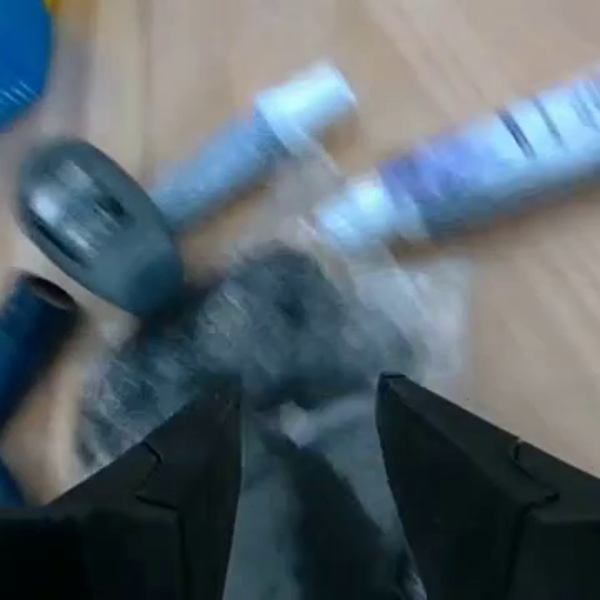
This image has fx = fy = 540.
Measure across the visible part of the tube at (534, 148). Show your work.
Real span ≈ 2.5 cm
Edges: (517, 101), (550, 190)
Apparent span = √((550 − 517)² + (190 − 101)²) = 95 px
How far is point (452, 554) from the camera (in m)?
0.074
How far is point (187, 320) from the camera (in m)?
0.173
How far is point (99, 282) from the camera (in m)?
0.186
